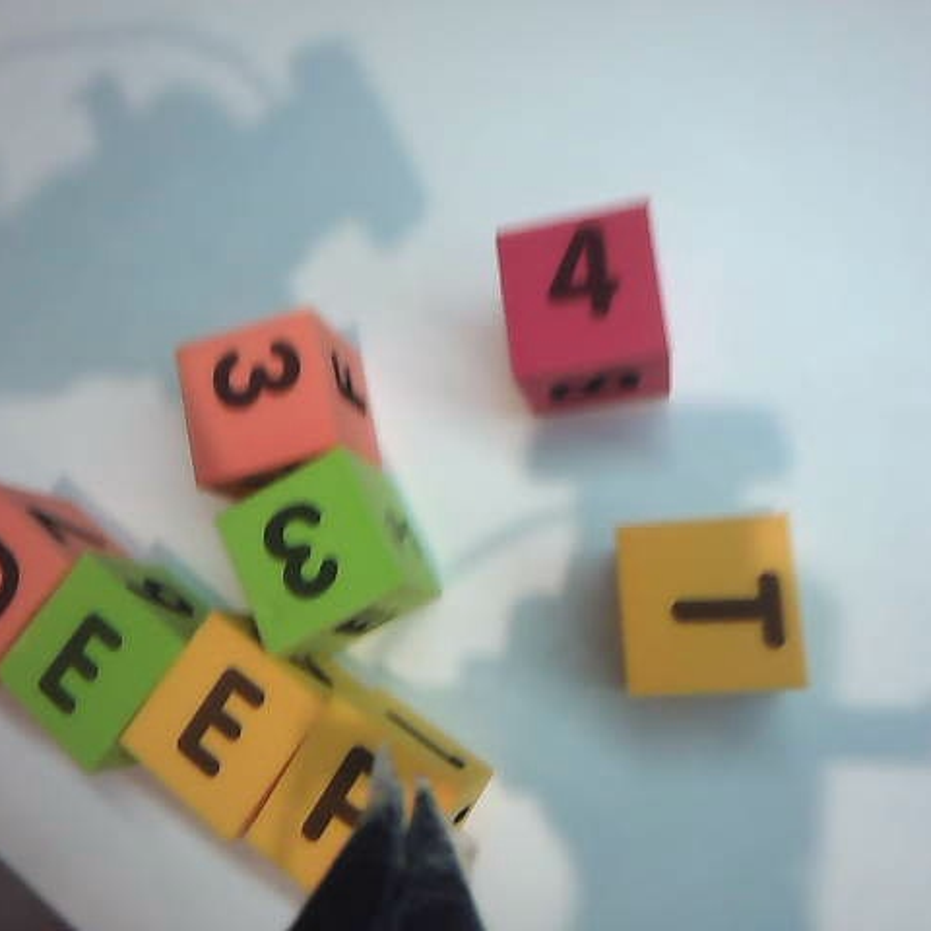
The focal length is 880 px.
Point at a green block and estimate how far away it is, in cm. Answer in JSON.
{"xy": [115, 625], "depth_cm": 29.5}
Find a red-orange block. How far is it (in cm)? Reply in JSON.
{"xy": [274, 388], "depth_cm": 29.8}
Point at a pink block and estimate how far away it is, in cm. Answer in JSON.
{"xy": [580, 289], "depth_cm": 28.3}
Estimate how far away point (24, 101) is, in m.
0.41
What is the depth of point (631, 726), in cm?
30.3
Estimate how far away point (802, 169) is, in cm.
32.7
